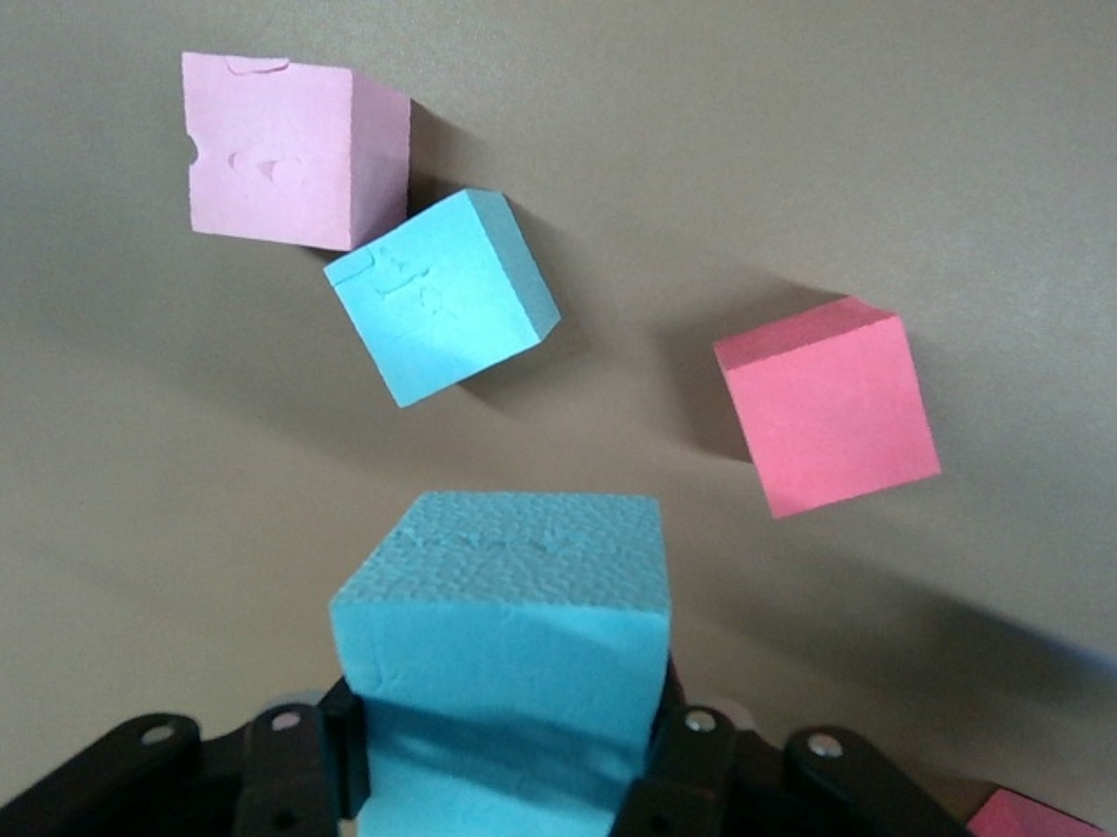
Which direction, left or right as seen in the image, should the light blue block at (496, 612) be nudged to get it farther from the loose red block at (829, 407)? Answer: Left.
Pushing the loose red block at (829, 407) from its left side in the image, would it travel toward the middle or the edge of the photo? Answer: The edge.
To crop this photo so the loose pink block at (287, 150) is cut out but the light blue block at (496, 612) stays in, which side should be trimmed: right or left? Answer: Left.
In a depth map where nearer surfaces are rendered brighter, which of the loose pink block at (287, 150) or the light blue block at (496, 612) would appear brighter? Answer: The light blue block.
